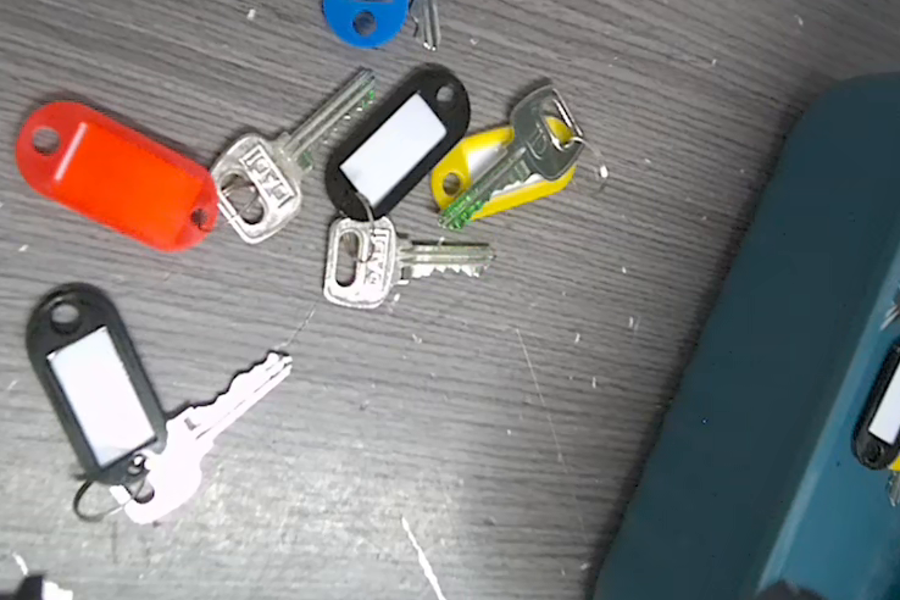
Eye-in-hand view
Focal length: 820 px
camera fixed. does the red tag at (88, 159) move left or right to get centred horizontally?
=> right
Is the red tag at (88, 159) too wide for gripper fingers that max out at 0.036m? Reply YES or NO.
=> NO
